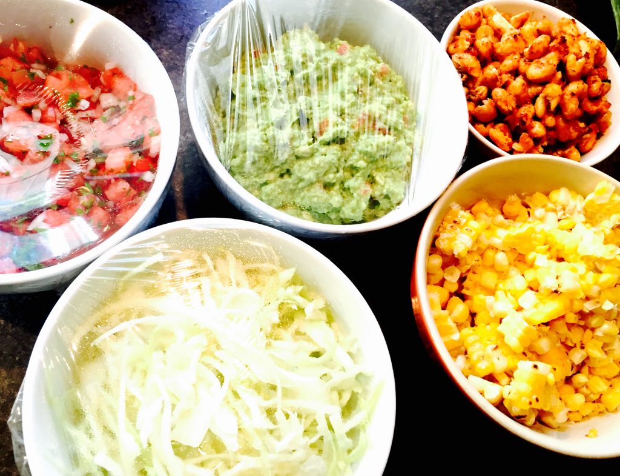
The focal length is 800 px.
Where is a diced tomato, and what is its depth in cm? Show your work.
Pixel: (69, 83)
Endpoints: (46, 77), (93, 91)
Size in pixels = √((93 - 46)² + (91 - 77)²) = 49 px
Real size ≈ 2.6 cm
Distance = focal length · real size / size in pixels = 800 · 2.6 / 49 = 42.4 cm
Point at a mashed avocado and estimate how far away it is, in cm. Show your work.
Pixel: (318, 130)
Endpoints: (234, 74), (405, 187)
Size in pixels = √((405 - 234)² + (187 - 74)²) = 205 px
Real size ≈ 11.1 cm
Distance = focal length · real size / size in pixels = 800 · 11.1 / 205 = 43.3 cm
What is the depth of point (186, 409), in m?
0.363
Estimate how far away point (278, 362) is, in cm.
37.9
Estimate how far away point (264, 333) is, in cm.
38.5
